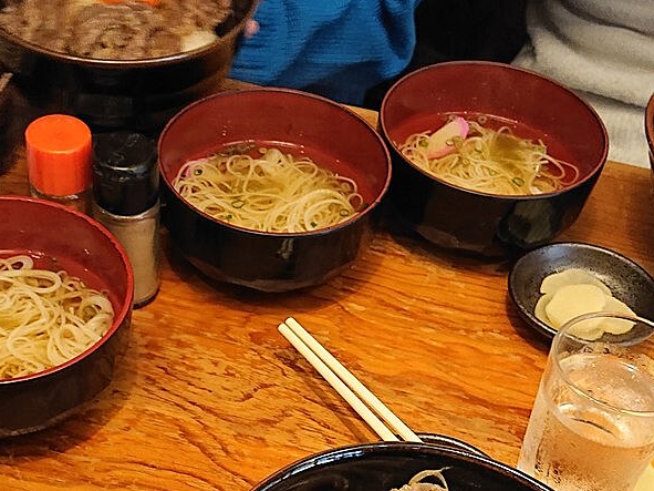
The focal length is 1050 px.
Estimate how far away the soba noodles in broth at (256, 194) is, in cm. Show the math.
Endpoints: (174, 188), (356, 188)
Actual size ≈ 10.6 cm
Size in the image = 356 − 174 = 182 px
Distance from the camera = focal length × actual size ÷ size in the image = 1050 × 10.6 ÷ 182 = 61.2 cm
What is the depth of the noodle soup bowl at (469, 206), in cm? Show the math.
Endpoints: (382, 140), (609, 140)
Actual size ≈ 13.6 cm
Size in the image = 609 − 382 = 227 px
Distance from the camera = focal length × actual size ÷ size in the image = 1050 × 13.6 ÷ 227 = 62.9 cm
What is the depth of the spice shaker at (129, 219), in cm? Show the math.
Endpoints: (136, 132), (135, 305)
Actual size ≈ 8.6 cm
Size in the image = √((136 − 135)² + (305 − 132)²) = 173 px
Distance from the camera = focal length × actual size ÷ size in the image = 1050 × 8.6 ÷ 173 = 52.2 cm
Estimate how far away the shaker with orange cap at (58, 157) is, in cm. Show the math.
Endpoints: (58, 114), (58, 203)
Actual size ≈ 4.5 cm
Size in the image = 203 − 114 = 89 px
Distance from the camera = focal length × actual size ÷ size in the image = 1050 × 4.5 ÷ 89 = 53.1 cm
